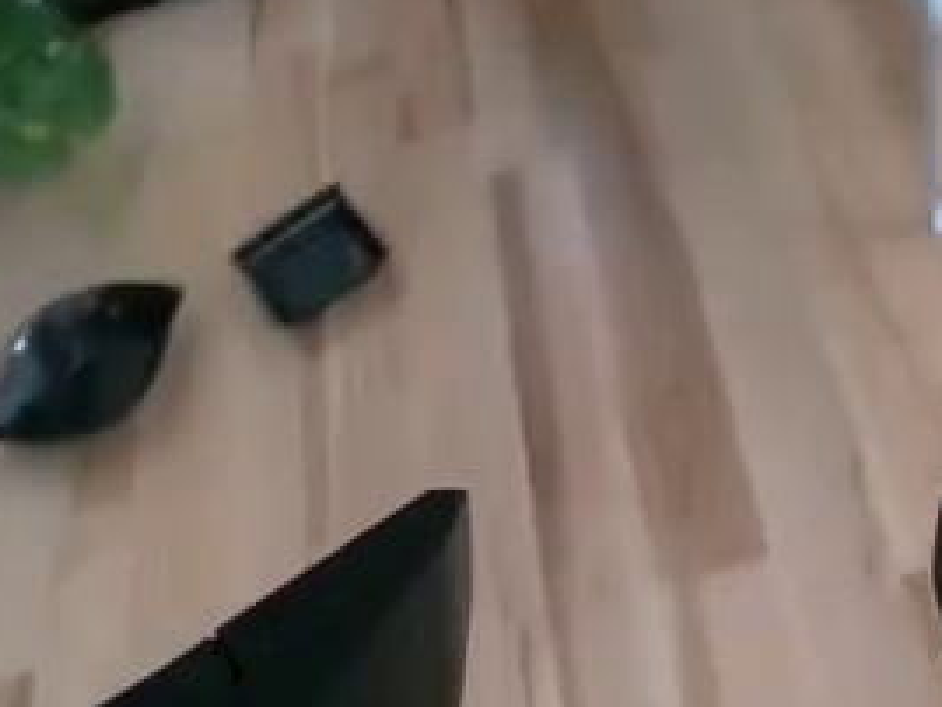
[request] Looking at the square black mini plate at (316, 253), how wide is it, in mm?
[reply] 60mm
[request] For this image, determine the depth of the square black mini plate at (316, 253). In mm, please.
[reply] 546mm
